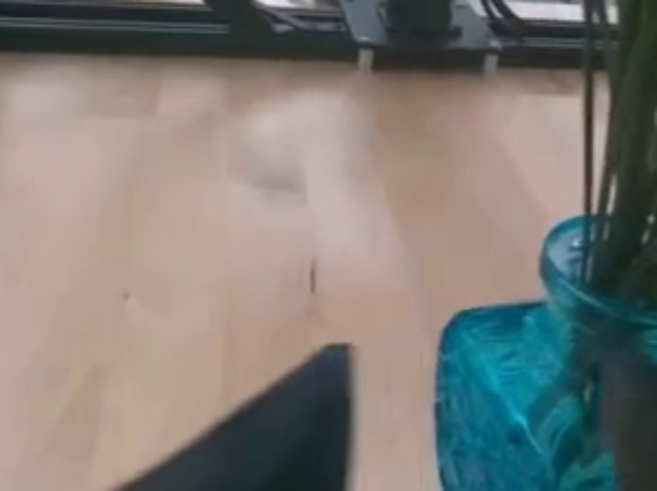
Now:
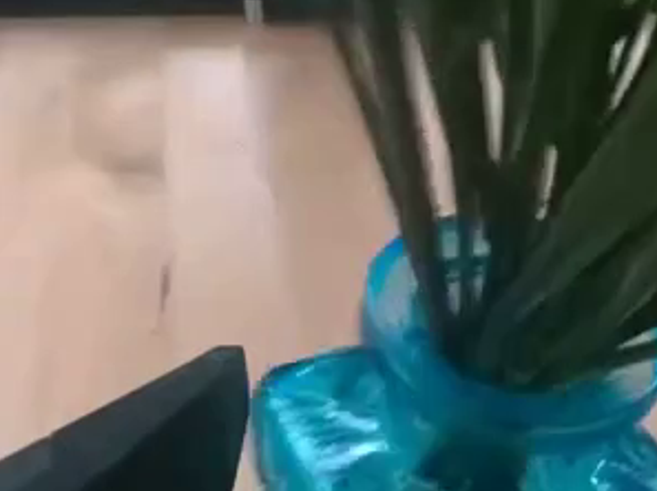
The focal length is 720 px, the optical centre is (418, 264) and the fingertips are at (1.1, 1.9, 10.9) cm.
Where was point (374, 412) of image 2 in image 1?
[532, 334]
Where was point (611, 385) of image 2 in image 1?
out of view
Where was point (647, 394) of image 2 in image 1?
out of view
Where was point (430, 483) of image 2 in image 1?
[578, 376]
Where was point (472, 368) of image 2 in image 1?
[614, 298]
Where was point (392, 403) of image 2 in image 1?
[545, 328]
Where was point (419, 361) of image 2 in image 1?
[578, 295]
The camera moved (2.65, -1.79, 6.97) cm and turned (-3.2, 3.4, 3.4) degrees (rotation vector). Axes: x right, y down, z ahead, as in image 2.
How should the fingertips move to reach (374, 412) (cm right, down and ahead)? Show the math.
Same point in image 1: (532, 334)
Lens distortion: small
Corrected for the turn = (532, 334) rotated by (3.2, -3.4, -3.4) degrees = (491, 288)
Parallax in y = 288 - 412 = -124 px
Pixels from centre = 288 - 264 = 24 px
Depth = (focal length * move down - pixels from centre * move ahead) / parallax = (720 * (-1.79) - 24 * 6.97) / (-124) = (-1288.8 - 167.28) / (-124) = -1456.08 / (-124) = 11.7 cm
Right of the camera = (x - centre x) * depth / focal length = (374 - 418) * 11.7 / 720 = -0.7 cm
Down from the camera = (y - centre y) * depth / focal length = (412 - 264) * 11.7 / 720 = 2.4 cm
Offset = (right, down, depth) - fingertips = (-0.7, 2.4, 11.7) - (1.1, 1.9, 10.9) = (-1.8, 0.5, 0.8) cm
Is that point where the fingertips would close? maybe
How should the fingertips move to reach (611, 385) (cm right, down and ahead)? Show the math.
Same point in image 1: out of view, so can't triangulate
Depth ~ 9.9 cm
Right of the camera = (x - centre x) * depth / focal length = (611 - 418) * 9.9 / 720 = 2.7 cm
Down from the camera = (y - centre y) * depth / focal length = (385 - 264) * 9.9 / 720 = 1.7 cm
Offset = (right, down, depth) - fingertips = (2.7, 1.7, 9.9) - (1.1, 1.9, 10.9) = (1.6, -0.2, -1.0) cm
Is that point where the fingertips would close? yes
